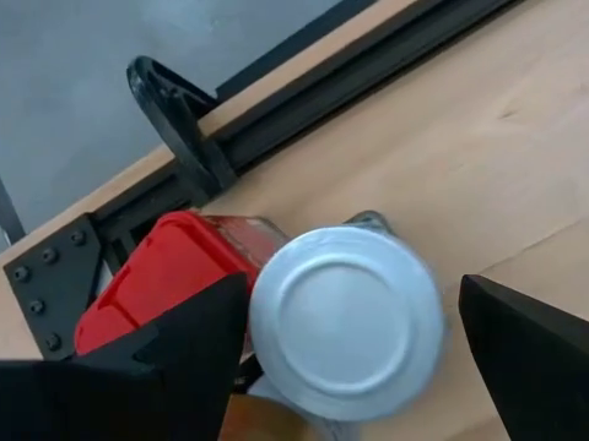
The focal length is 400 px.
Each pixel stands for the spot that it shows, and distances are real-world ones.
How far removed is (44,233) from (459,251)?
221 mm

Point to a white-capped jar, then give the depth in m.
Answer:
(345, 321), 0.087 m

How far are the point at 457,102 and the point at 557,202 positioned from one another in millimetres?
63

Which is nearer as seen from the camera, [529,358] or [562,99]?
[529,358]

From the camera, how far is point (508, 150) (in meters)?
0.174

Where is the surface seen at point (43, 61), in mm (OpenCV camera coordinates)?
(-760, -482, 1228)

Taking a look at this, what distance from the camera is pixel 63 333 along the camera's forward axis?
206 millimetres

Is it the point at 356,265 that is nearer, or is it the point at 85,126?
the point at 356,265

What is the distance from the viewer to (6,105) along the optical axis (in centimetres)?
126.2

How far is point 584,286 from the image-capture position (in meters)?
0.166

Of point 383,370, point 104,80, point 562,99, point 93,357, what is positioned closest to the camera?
point 93,357

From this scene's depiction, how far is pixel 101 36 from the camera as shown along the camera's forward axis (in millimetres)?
1176

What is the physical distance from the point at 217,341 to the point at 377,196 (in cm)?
12.6

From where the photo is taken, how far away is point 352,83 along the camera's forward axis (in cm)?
17.6

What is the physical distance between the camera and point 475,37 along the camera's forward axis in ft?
0.584

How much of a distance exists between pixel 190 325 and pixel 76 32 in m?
1.410

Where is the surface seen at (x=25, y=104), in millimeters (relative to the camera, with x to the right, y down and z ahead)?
(-826, -356, 1244)

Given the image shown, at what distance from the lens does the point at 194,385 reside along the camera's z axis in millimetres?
72

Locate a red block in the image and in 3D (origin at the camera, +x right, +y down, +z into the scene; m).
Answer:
(158, 288), at (-0.043, 0.022, 0.128)
